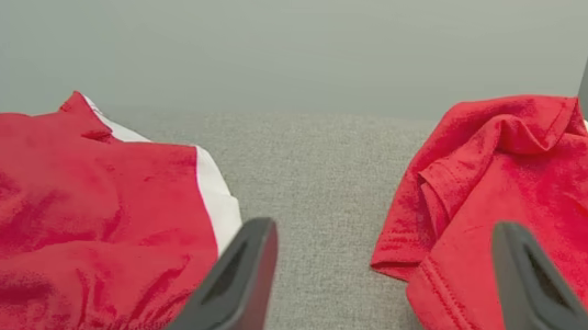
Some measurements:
pixel (309, 70) observed depth: 75.7 cm.
pixel (124, 102) depth from viewpoint: 81.3 cm.
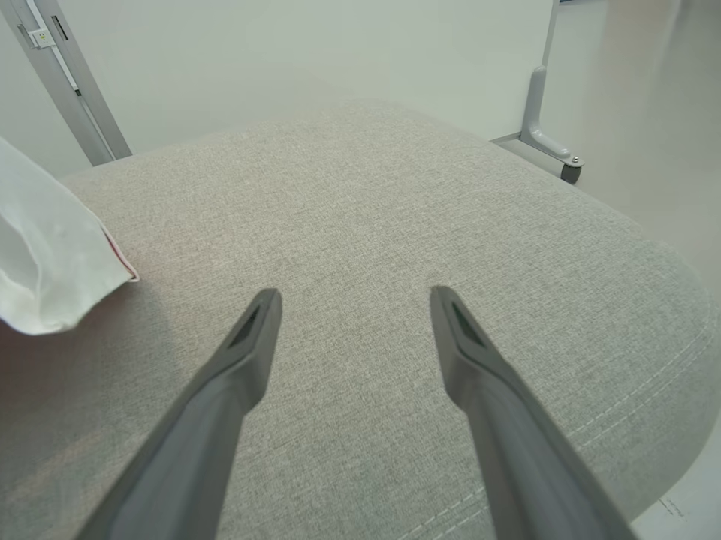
pixel (502, 28) observed depth: 84.6 cm.
pixel (453, 180) depth from viewpoint: 31.4 cm.
